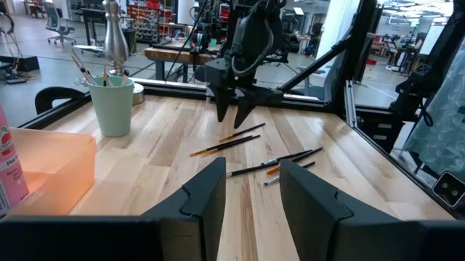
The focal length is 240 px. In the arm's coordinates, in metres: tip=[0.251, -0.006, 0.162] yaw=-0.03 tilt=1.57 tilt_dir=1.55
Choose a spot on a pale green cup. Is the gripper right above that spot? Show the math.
Pale green cup: pixel (112, 98)
Where the gripper would land: below the picture
Offset right in the picture: about -0.235 m
Offset up in the picture: about 0.333 m
Picture right, in the arm's axes = (cos(yaw), sin(yaw)) = (cos(-0.03), sin(-0.03)) = (1.000, -0.030)
Picture up, in the arm's axes = (-sin(yaw), cos(yaw)) = (0.030, 1.000)
Move = offset right * picture right + offset up * picture up = -0.235 * (1.000, -0.030) + 0.333 * (0.030, 1.000) = (-0.225, 0.340) m
New position = tip + move = (0.251, -0.006) + (-0.225, 0.340) = (0.026, 0.334) m
Distance to move = sqrt((-0.225)^2 + 0.340^2) = 0.408 m
Lined up (within 0.02 m)? 0.408 >= 0.02, so no
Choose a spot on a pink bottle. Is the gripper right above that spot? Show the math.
Pink bottle: pixel (13, 185)
Where the gripper would land: below the picture
Offset right in the picture: about -0.246 m
Offset up in the picture: about 0.125 m
Picture right, in the arm's axes = (cos(yaw), sin(yaw)) = (cos(-0.03), sin(-0.03)) = (1.000, -0.030)
Picture up, in the arm's axes = (-sin(yaw), cos(yaw)) = (0.030, 1.000)
Move = offset right * picture right + offset up * picture up = -0.246 * (1.000, -0.030) + 0.125 * (0.030, 1.000) = (-0.242, 0.132) m
New position = tip + move = (0.251, -0.006) + (-0.242, 0.132) = (0.009, 0.126) m
Distance to move = sqrt((-0.242)^2 + 0.132^2) = 0.276 m
Lined up (within 0.02 m)? 0.276 >= 0.02, so no
